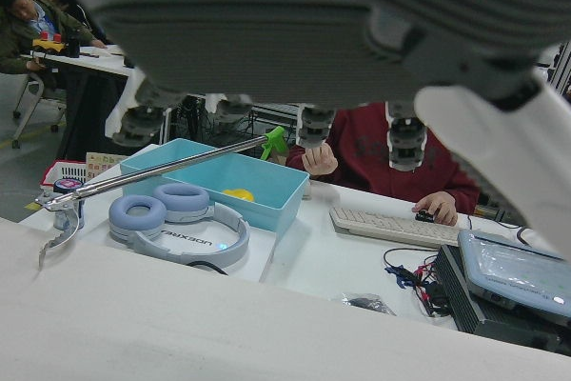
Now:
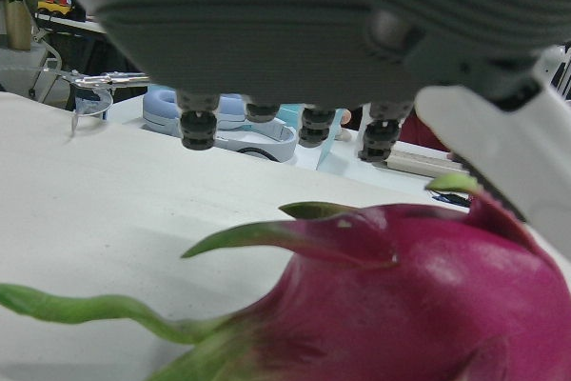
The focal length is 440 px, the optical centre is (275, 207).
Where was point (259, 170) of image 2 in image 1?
[203, 289]
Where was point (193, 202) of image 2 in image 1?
[134, 347]
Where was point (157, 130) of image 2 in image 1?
[120, 240]
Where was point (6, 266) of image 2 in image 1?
out of view
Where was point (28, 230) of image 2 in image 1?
out of view
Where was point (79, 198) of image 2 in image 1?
[36, 356]
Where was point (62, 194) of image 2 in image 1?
[22, 354]
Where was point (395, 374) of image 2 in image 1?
out of view
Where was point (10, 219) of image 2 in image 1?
out of view
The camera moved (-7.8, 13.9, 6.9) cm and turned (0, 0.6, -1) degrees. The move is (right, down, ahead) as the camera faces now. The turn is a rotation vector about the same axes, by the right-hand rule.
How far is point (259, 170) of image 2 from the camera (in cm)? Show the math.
Same point in image 1: (203, 289)
Lens distortion: small
With the camera's turn undone = (203, 289) rotated by (0, -0.6, 1) degrees = (197, 288)
Shift in y = 288 - 170 = 118 px
Pixels from centre = 288 - 207 = 81 px
Depth = (focal length * move down - pixels from centre * move ahead) / shift = (440 * 13.9 - 81 * 6.9) / 118 = (6116 - 558.9) / 118 = 5557.1 / 118 = 47.1 cm
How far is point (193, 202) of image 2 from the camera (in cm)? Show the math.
Same point in image 1: (134, 347)
Lens distortion: small
With the camera's turn undone = (134, 347) rotated by (0, -0.6, 1) degrees = (126, 345)
Shift in y = 345 - 202 = 143 px
Pixels from centre = 345 - 207 = 138 px
Depth = (focal length * move down - pixels from centre * move ahead) / shift = (440 * 13.9 - 138 * 6.9) / 143 = (6116 - 952.2) / 143 = 5163.8 / 143 = 36.1 cm
